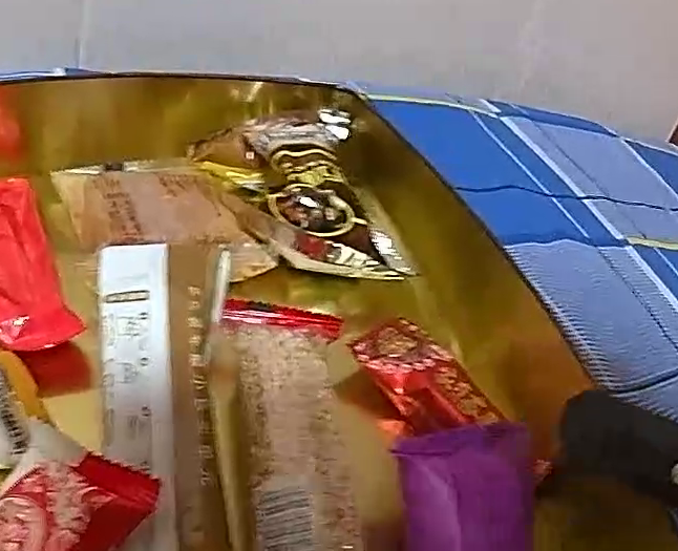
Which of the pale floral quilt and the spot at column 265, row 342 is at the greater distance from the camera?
This image doesn't seem to have a pale floral quilt in it.

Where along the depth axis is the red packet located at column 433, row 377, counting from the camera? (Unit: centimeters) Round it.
Maybe 22 centimeters.

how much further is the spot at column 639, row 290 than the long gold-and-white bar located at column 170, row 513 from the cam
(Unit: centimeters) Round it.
23 centimeters, approximately.

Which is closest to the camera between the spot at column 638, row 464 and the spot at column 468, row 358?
Pretty sure it's the spot at column 638, row 464.

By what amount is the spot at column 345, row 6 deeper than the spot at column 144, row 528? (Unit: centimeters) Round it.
32 centimeters more distance.

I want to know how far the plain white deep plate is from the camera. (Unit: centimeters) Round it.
The camera can't see the plain white deep plate from here.

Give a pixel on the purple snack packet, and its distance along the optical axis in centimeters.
column 470, row 513, 17 centimeters

